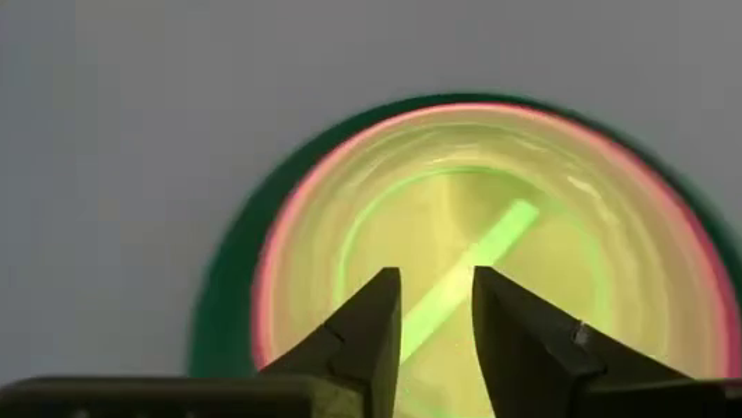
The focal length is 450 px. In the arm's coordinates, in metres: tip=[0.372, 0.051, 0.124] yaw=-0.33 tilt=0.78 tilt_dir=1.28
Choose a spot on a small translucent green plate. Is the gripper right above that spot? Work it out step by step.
Small translucent green plate: pixel (502, 255)
Going straight down, the gripper lands at: (422, 339)
Error right in the picture ≈ 0.039 m
Error up in the picture ≈ 0.039 m
Picture right, in the arm's axes = (cos(yaw), sin(yaw)) = (cos(-0.33), sin(-0.33)) = (0.946, -0.324)
Picture up, in the arm's axes = (-sin(yaw), cos(yaw)) = (0.324, 0.946)
Move = error right × picture right + error up × picture up = 0.039 × (0.946, -0.324) + 0.039 × (0.324, 0.946) = (0.050, 0.024) m
Goal = tip + move = (0.372, 0.051) + (0.050, 0.024) = (0.422, 0.075) m
Length of the move = √(0.050² + 0.024²) = 0.055 m
Lined up (within 0.02 m)? 0.055 ≥ 0.02, so no
